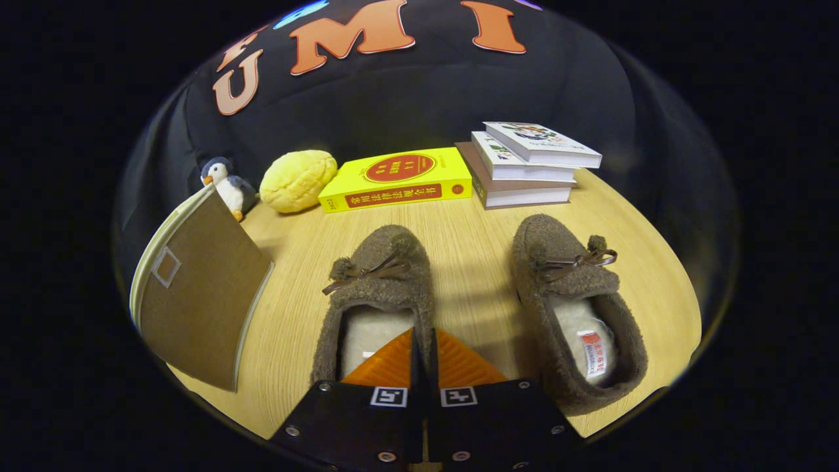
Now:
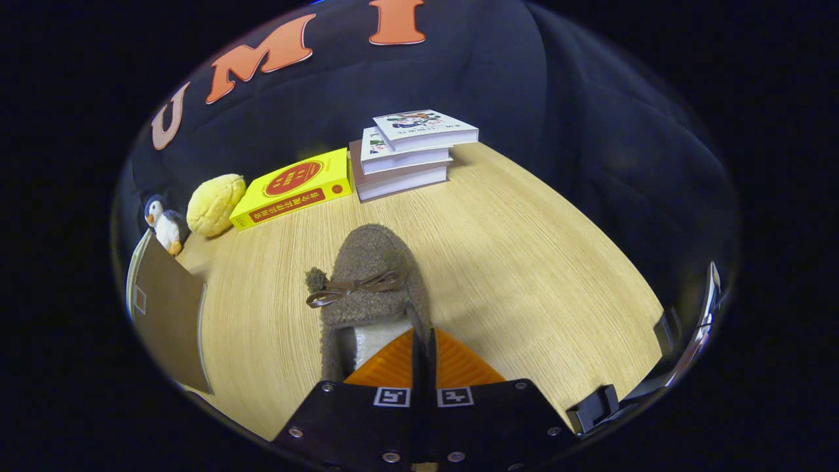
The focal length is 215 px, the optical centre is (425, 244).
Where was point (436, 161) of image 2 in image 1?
[563, 181]
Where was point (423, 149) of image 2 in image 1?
[553, 165]
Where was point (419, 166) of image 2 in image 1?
[546, 183]
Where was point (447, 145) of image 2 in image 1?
[573, 166]
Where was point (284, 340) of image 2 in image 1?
hidden
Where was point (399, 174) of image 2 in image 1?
[527, 187]
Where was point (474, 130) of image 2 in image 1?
[598, 156]
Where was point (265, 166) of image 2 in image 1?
[360, 151]
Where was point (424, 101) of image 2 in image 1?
[525, 115]
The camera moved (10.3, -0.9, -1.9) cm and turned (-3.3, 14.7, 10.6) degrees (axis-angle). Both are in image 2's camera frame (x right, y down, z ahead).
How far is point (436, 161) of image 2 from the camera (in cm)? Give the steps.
Match in image 1: (563, 181)
Lens distortion: too large to triangulate
Depth by eye ≈ 34.8 cm
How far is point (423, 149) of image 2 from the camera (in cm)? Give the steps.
Match in image 1: (553, 165)
Lens distortion: too large to triangulate
Depth by eye ≈ 32.4 cm
